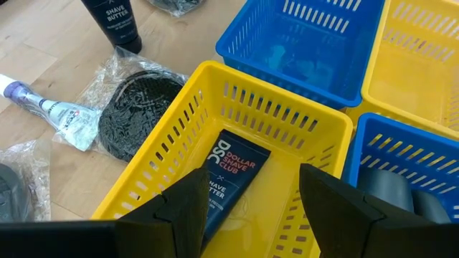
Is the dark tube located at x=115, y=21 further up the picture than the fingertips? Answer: Yes.
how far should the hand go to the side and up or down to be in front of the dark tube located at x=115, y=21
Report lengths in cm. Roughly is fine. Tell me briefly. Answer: Move the gripper 11 cm to the left and 8 cm up.
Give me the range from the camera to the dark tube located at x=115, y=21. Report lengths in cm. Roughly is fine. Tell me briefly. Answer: Approximately 21 cm.
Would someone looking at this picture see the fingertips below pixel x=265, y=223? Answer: No.
